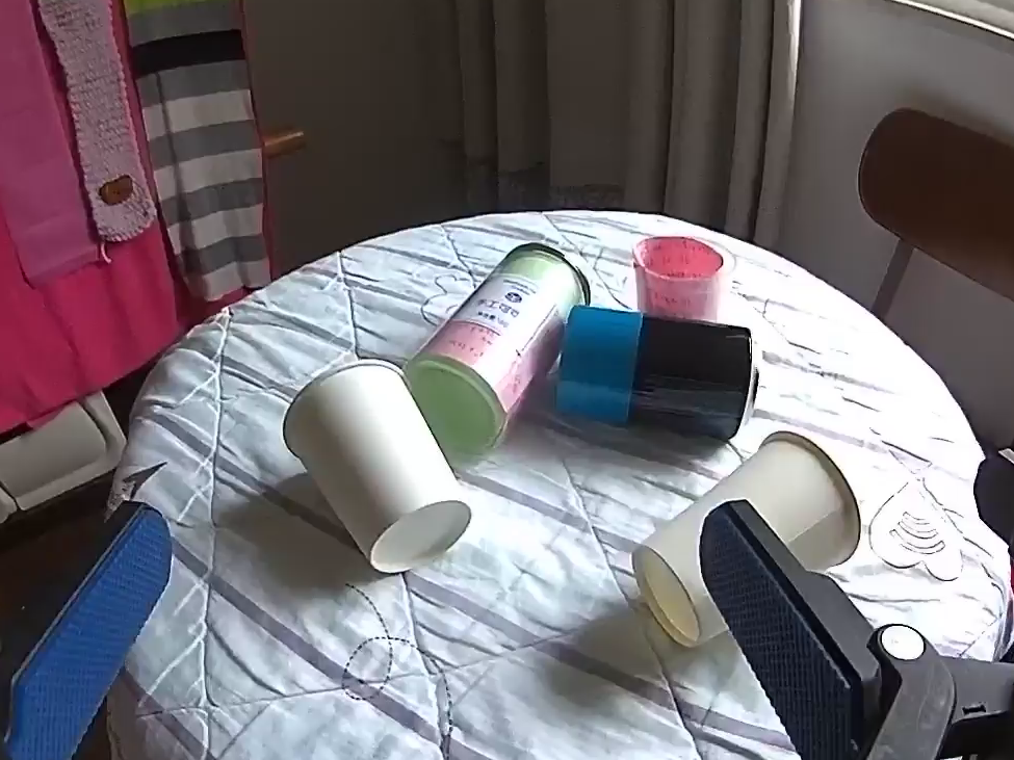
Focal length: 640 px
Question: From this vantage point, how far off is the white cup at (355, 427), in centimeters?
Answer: 29.9

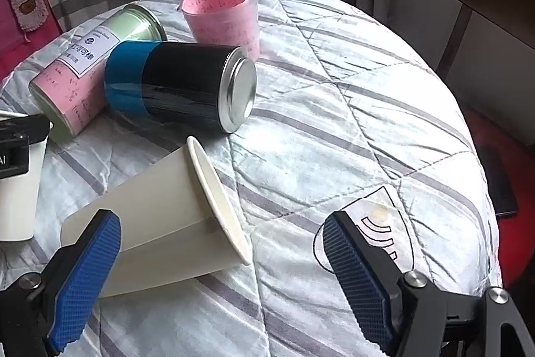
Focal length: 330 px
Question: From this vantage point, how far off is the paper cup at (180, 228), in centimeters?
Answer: 13.7

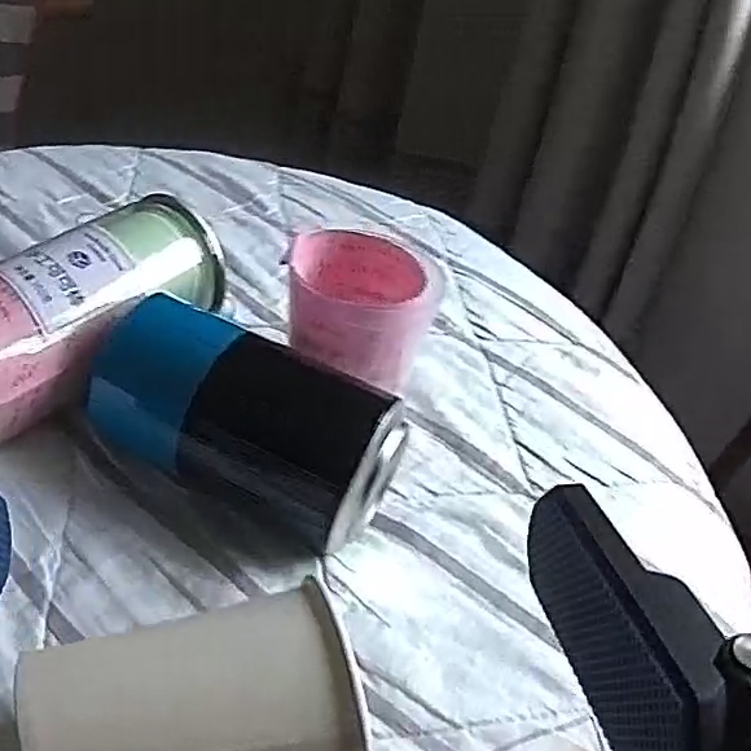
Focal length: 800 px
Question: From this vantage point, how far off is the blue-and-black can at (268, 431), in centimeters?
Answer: 28.0

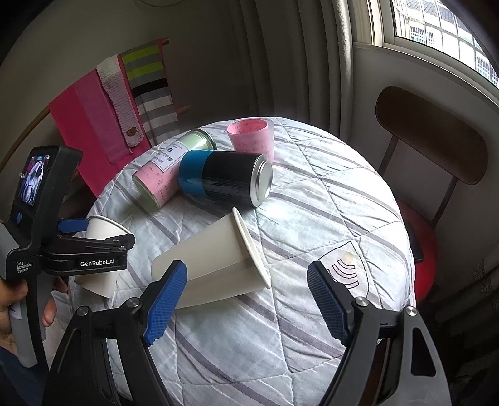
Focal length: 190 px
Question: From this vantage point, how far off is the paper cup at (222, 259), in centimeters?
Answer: 13.1

